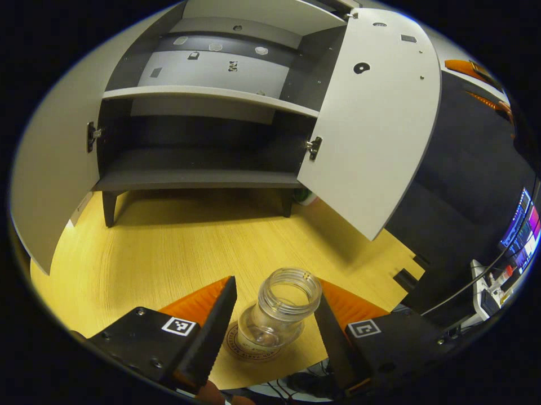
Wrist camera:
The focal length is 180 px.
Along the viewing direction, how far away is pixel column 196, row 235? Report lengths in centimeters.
Approximately 33.3 centimeters
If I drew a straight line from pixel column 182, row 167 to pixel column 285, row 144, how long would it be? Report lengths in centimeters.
Approximately 26.8 centimeters
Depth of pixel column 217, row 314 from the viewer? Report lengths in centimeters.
Approximately 8.4 centimeters
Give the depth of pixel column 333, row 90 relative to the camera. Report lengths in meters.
Approximately 0.295 meters
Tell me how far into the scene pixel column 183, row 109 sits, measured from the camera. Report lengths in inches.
Approximately 16.1 inches
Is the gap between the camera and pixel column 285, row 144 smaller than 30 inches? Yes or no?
Yes
